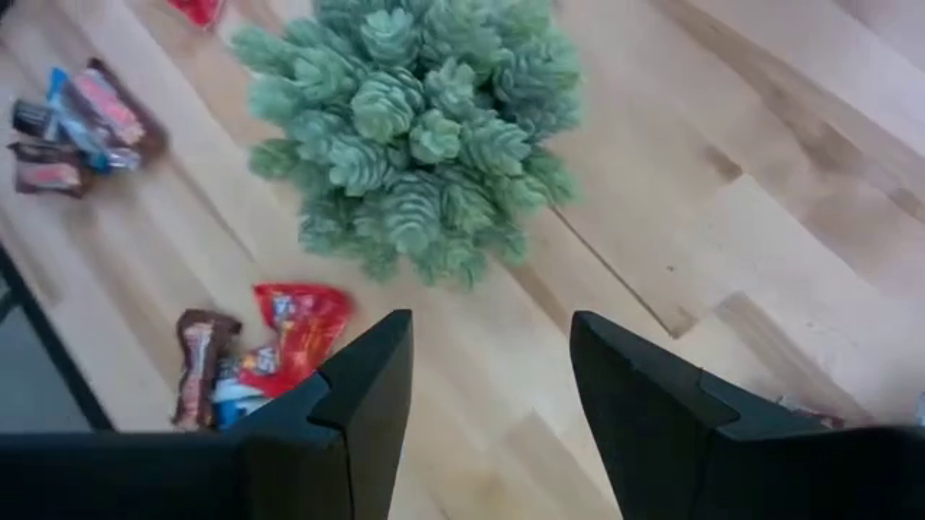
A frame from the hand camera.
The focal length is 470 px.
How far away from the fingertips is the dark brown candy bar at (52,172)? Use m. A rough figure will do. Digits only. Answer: 0.42
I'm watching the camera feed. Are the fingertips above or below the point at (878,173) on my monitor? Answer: below
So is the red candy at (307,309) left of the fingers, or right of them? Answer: left
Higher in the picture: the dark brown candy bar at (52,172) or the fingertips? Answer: the dark brown candy bar at (52,172)
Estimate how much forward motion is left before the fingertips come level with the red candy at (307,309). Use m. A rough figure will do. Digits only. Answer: 0.18
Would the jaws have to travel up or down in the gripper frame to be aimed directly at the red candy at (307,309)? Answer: down
